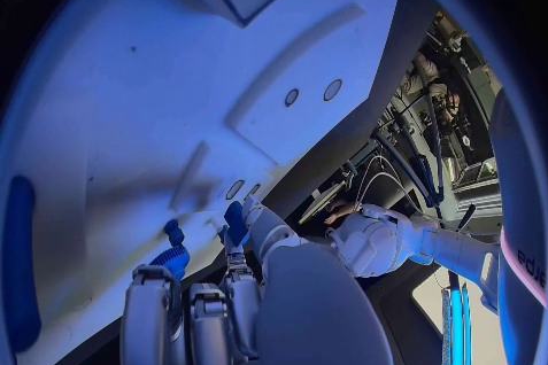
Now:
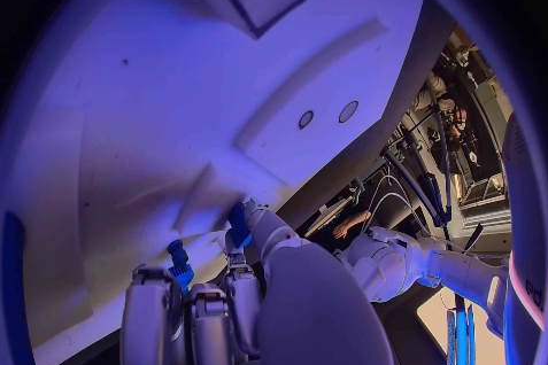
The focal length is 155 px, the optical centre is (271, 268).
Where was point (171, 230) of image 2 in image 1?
[168, 209]
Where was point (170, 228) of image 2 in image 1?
[167, 207]
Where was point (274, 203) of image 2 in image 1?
[265, 183]
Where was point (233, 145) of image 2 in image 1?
[225, 123]
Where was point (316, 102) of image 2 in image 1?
[301, 81]
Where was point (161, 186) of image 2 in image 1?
[159, 163]
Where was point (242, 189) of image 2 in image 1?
[235, 167]
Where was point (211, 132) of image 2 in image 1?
[205, 111]
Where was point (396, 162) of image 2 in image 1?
[389, 145]
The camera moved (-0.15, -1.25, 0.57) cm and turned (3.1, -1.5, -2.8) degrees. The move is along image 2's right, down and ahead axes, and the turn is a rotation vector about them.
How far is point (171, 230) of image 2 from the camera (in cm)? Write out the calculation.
Same point in image 1: (168, 209)
Lens distortion: too large to triangulate
Estimated depth: about 9.9 cm
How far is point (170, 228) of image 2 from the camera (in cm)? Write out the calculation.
Same point in image 1: (167, 207)
Lens distortion: too large to triangulate
Estimated depth: about 9.7 cm
